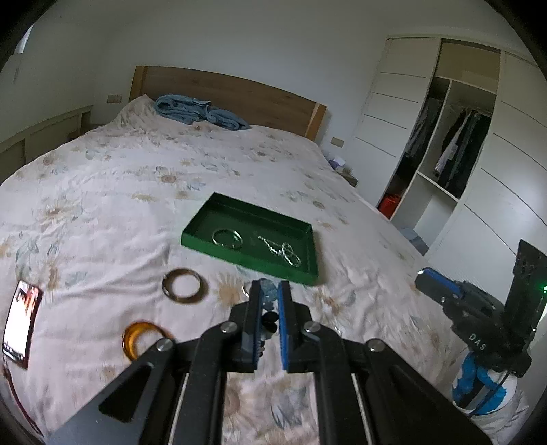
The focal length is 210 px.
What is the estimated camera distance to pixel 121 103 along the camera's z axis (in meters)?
1.321

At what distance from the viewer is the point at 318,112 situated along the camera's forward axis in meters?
1.809

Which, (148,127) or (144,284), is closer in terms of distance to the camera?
(144,284)

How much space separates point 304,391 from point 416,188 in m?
1.914

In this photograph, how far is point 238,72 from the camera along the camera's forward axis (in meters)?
1.481

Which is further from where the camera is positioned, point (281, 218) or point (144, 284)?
point (281, 218)

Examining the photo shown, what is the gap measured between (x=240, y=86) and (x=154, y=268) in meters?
1.783

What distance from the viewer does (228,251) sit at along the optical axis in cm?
41.3

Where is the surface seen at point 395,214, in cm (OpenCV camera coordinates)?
(114.1, -14.4, 168.3)

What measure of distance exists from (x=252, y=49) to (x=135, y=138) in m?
1.349

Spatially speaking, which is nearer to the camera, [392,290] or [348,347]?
[348,347]

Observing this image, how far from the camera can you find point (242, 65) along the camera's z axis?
1.446m

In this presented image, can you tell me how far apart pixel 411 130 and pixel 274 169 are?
54.16 inches

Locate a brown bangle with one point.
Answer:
[184, 285]

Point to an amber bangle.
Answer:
[142,338]

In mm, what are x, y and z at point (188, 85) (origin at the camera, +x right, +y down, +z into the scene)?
(-713, -1248, 1396)

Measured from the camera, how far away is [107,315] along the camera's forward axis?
9.17 inches

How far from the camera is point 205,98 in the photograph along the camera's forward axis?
59.12 inches

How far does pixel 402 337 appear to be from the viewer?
38.4 cm
